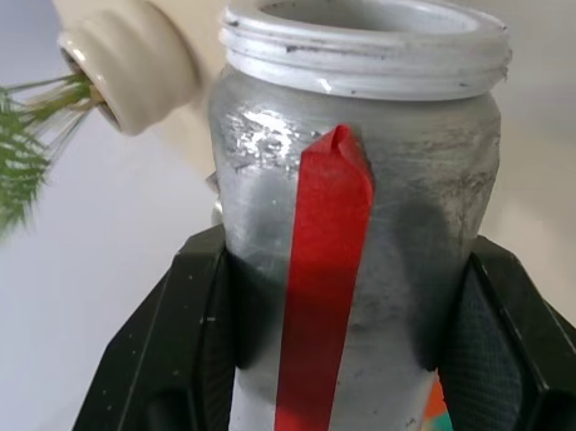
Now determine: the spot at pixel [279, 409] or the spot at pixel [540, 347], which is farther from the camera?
The spot at pixel [279, 409].
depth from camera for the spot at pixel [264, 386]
8.3 centimetres.
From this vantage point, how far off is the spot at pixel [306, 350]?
7.5 centimetres.
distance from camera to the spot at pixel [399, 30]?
8.1 centimetres.
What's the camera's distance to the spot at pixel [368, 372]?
7.6 centimetres.
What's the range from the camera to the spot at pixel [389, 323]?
7.1 centimetres.
